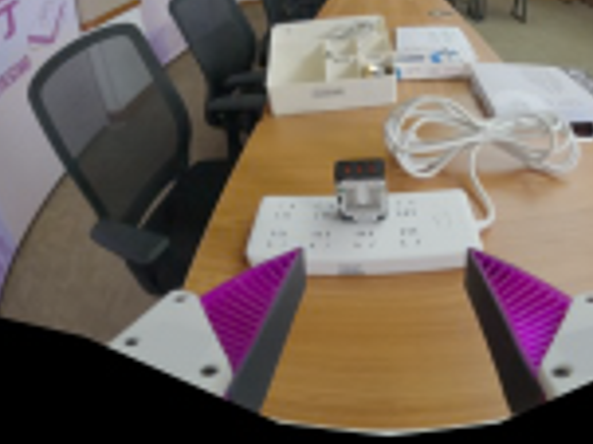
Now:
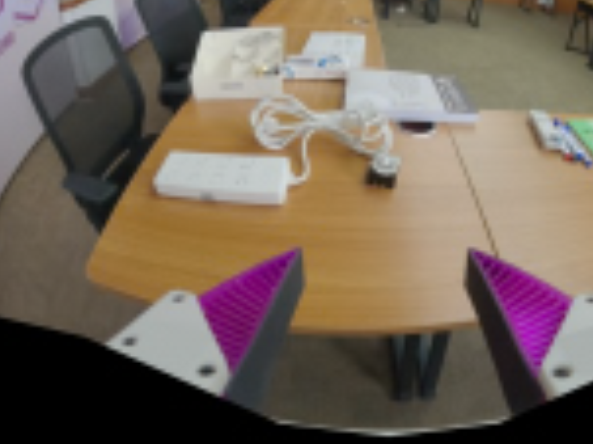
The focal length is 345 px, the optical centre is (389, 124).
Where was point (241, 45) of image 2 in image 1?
[330, 39]
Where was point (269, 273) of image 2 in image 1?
on the gripper
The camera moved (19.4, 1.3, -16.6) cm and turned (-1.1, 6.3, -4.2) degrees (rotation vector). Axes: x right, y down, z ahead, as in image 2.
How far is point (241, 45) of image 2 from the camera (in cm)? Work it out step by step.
Same point in image 1: (330, 39)
Lens distortion: too large to triangulate
Depth ≈ 75.6 cm
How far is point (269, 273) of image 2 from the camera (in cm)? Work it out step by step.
Same point in image 1: it moves with the camera, so can't triangulate
Depth ≈ 12.1 cm
